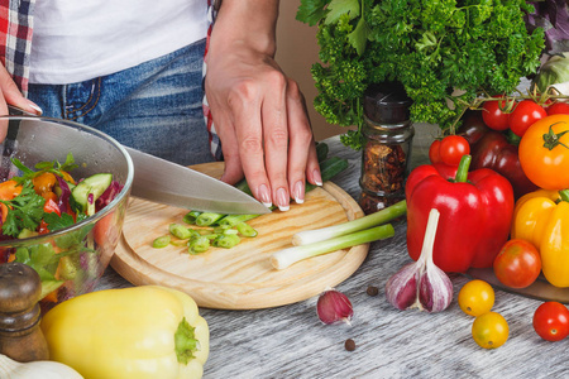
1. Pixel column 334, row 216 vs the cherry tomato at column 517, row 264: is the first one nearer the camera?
no
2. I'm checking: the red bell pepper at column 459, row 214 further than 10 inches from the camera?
yes
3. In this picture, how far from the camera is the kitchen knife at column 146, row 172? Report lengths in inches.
Looks like 33.0 inches.
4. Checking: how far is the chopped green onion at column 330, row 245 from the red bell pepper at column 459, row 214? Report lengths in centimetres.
About 10.5 centimetres apart.
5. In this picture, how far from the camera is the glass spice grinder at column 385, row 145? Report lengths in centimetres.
That's 84.1 centimetres.
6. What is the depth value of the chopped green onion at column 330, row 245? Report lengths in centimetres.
Close to 81.6 centimetres.
